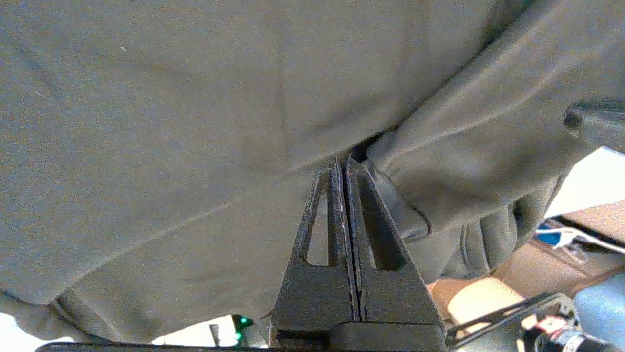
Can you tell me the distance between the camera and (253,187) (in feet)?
0.684

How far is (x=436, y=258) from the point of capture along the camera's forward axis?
34.2cm

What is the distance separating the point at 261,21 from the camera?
18.2 centimetres

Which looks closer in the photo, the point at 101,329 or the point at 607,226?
the point at 101,329

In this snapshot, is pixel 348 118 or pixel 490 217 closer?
pixel 348 118

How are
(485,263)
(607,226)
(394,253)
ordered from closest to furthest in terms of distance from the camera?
(394,253) → (485,263) → (607,226)

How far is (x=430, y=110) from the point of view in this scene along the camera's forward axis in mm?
218

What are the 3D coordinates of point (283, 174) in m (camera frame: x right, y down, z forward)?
(-0.020, -0.004, 0.213)

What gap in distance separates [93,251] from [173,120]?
8.6cm

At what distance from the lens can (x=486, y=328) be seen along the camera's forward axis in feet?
1.458

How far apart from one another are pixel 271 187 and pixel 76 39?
130 millimetres

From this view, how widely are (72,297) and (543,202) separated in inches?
16.50

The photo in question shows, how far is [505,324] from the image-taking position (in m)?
0.450

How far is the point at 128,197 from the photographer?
0.181 m

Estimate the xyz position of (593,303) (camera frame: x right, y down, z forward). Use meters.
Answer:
(0.895, 0.395, 1.006)

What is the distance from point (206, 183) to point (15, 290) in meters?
0.115

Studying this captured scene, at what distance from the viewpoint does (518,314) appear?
45.9 centimetres

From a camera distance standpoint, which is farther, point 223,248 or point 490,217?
point 490,217

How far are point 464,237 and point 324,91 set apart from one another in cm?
23.4

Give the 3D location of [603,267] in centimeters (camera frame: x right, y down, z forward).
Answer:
(100.0, 30.2, 108.8)

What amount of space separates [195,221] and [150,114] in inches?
2.82

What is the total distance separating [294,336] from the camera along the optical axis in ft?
0.227

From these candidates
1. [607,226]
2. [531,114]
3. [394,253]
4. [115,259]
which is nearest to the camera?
[394,253]
